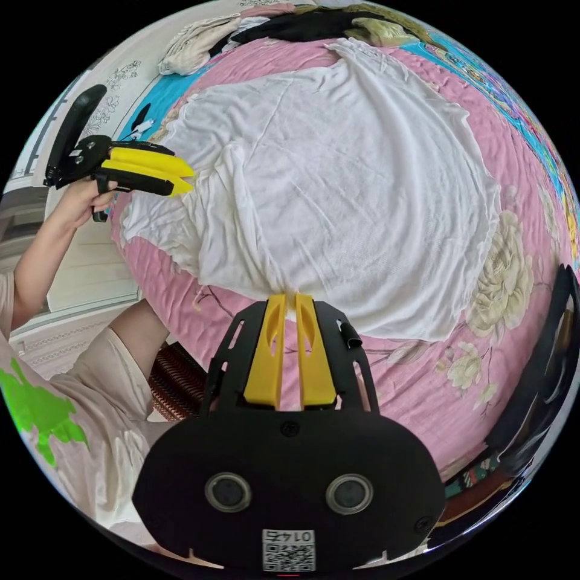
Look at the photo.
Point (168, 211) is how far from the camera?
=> 8.8 inches
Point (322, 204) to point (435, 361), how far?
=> 9.4 inches
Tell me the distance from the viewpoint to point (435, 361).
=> 6.2 inches
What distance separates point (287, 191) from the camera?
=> 6.9 inches
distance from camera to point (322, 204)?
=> 6.7 inches
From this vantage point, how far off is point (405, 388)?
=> 6.8 inches
